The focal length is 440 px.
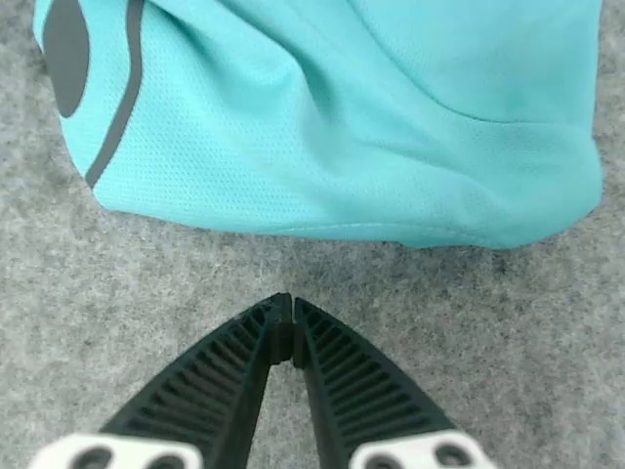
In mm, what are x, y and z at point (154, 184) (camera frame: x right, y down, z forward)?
(-45, -14, 118)

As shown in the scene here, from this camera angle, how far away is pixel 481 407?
136 mm

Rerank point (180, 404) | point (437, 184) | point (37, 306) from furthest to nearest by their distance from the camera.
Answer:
point (37, 306)
point (437, 184)
point (180, 404)

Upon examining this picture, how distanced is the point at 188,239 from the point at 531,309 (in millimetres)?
111

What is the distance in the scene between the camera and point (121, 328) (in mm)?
138

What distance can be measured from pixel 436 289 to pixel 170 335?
0.085 m

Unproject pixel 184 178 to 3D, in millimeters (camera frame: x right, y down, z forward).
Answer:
(-35, -15, 113)

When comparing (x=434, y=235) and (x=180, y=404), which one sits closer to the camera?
(x=180, y=404)

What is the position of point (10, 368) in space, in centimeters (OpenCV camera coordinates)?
(-9.7, 4.2, 13.6)

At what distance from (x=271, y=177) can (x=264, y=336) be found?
0.039 m

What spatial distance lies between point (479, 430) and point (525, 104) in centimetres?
9.7

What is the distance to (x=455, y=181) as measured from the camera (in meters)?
0.113

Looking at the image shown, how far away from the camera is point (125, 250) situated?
140mm

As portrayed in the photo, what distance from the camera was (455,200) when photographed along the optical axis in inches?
4.42

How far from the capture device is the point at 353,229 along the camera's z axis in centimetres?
11.6

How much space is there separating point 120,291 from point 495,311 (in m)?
0.118

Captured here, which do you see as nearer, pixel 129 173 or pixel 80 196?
pixel 129 173

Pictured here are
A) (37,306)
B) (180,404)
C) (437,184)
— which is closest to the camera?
(180,404)

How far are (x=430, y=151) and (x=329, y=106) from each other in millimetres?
30

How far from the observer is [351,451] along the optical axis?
75 mm

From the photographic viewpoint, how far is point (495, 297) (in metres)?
0.139

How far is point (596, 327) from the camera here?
0.139 metres

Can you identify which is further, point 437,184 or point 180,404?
point 437,184
